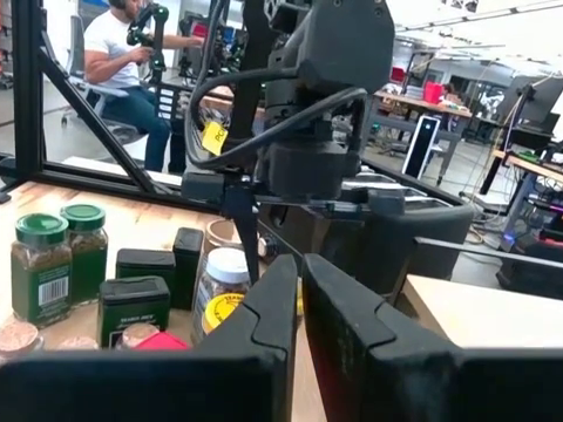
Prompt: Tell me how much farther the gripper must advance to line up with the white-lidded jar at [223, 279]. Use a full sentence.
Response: Looking down the gripper's axis, the fingertips are behind the white-lidded jar at [223, 279] by 22.7 centimetres.

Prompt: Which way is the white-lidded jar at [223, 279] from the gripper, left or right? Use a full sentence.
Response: To grasp the white-lidded jar at [223, 279], the jaws have to slide left.

